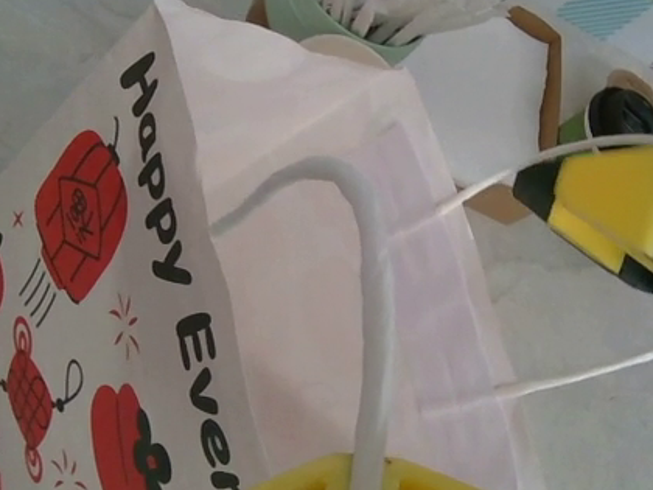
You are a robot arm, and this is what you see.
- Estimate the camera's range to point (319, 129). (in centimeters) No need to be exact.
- Around 19 centimeters.
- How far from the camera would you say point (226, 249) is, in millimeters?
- Around 156 millimeters.
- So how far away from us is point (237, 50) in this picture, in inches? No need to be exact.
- Around 7 inches.
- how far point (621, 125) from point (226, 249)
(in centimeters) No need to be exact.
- Around 48 centimeters.
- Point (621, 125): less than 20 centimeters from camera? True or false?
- False.
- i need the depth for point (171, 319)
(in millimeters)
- Around 164 millimeters.
